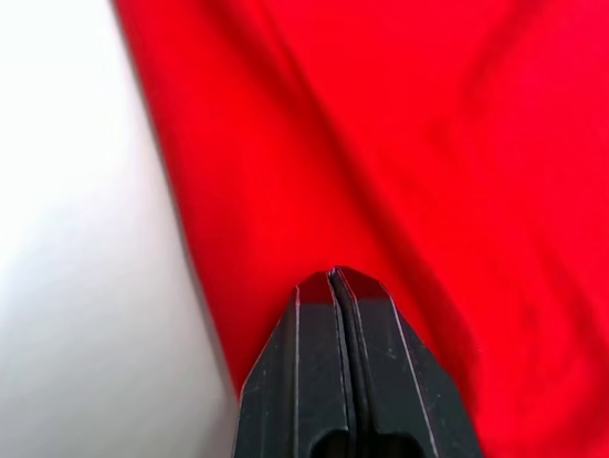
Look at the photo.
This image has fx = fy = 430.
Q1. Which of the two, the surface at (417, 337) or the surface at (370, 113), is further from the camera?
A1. Measured from the camera, the farther of the surface at (417, 337) and the surface at (370, 113) is the surface at (370, 113).

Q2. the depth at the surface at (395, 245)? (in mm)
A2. The camera depth at the surface at (395, 245) is 101 mm.

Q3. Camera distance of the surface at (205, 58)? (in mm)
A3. The camera sees the surface at (205, 58) at a depth of 123 mm.

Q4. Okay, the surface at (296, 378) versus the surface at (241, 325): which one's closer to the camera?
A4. Of the surface at (296, 378) and the surface at (241, 325), the camera is closer to the surface at (296, 378).

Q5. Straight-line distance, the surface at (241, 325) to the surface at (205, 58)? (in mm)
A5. Taking depth into account, the surface at (241, 325) and the surface at (205, 58) are 77 mm apart.

